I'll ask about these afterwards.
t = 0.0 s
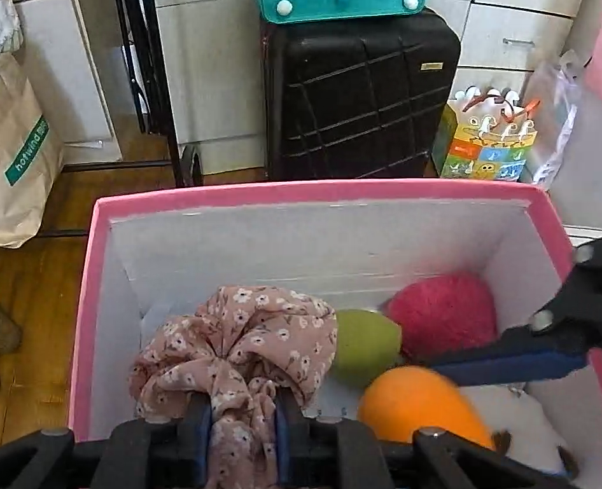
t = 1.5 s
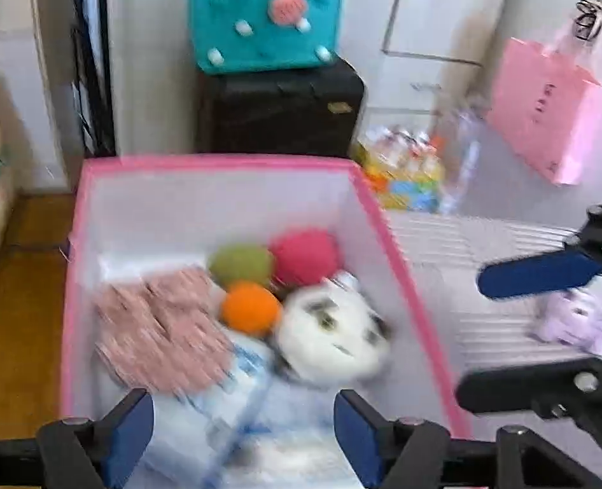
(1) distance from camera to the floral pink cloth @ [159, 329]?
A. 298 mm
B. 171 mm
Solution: A. 298 mm
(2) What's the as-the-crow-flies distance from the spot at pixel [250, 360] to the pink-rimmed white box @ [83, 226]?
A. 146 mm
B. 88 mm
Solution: A. 146 mm
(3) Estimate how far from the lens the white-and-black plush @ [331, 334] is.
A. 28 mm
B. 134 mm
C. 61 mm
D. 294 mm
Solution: D. 294 mm
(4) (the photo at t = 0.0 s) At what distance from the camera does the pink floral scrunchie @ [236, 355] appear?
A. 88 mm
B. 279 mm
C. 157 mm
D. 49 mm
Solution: C. 157 mm
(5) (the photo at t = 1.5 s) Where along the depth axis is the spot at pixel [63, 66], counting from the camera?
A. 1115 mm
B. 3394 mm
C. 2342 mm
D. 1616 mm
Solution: A. 1115 mm
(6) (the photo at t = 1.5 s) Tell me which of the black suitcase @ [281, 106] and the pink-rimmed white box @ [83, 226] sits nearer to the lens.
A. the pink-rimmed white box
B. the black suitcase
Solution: A. the pink-rimmed white box
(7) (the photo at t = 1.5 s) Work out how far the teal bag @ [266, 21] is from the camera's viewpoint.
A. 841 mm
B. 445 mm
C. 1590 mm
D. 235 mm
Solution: A. 841 mm
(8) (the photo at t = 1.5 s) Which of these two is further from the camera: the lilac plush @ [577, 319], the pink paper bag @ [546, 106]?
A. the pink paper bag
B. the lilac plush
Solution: A. the pink paper bag
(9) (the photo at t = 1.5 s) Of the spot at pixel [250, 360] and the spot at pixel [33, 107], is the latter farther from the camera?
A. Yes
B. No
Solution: A. Yes
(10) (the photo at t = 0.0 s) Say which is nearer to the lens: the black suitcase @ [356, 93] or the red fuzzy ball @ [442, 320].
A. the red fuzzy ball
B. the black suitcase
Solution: A. the red fuzzy ball
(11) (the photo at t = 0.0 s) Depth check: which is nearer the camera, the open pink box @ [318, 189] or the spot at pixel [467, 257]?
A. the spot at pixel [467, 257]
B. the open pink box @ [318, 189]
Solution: B. the open pink box @ [318, 189]
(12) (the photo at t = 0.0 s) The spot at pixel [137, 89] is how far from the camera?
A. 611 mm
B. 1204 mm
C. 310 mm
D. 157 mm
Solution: B. 1204 mm
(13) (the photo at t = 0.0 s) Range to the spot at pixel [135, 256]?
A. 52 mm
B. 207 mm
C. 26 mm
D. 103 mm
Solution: B. 207 mm
